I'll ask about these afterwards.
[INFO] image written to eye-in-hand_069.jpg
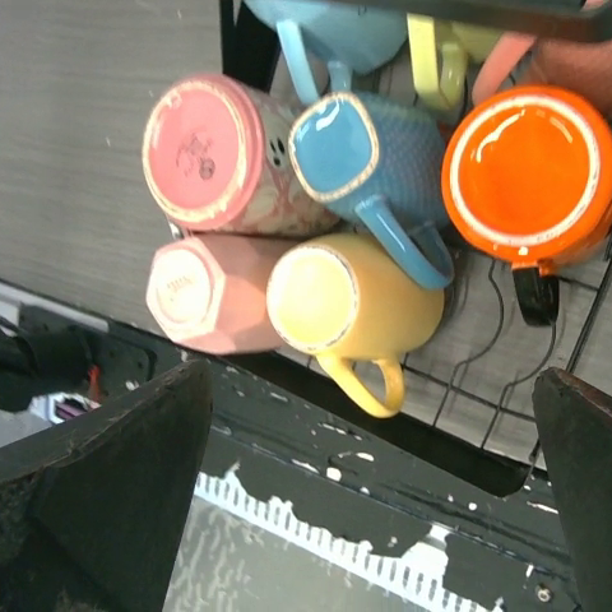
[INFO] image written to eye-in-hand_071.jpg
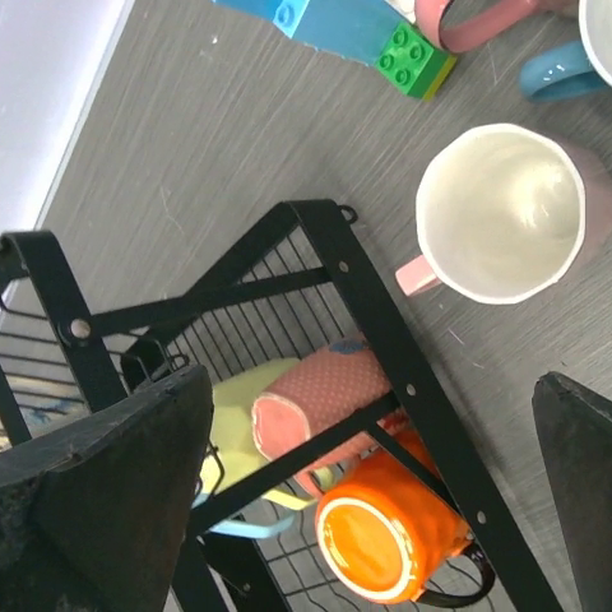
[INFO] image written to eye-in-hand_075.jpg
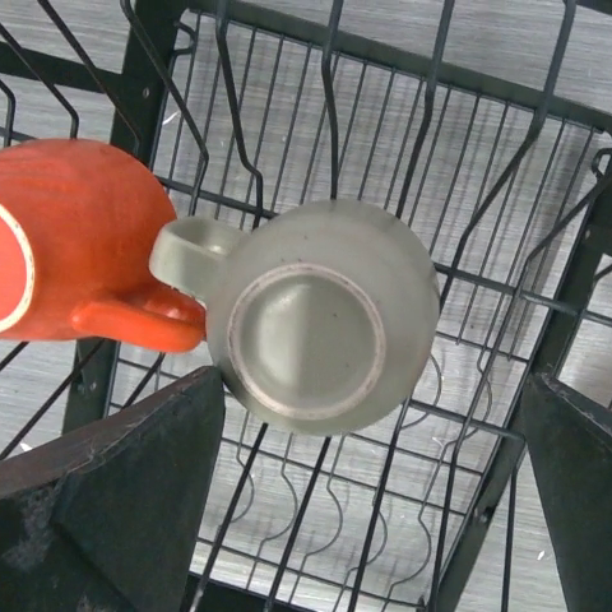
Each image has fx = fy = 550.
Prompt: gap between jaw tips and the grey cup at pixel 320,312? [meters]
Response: 0.027 metres

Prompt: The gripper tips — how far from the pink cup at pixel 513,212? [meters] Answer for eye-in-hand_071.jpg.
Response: 0.228 metres

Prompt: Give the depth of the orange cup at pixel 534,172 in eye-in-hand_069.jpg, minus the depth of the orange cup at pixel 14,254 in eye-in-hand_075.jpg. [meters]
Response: 0.120 metres

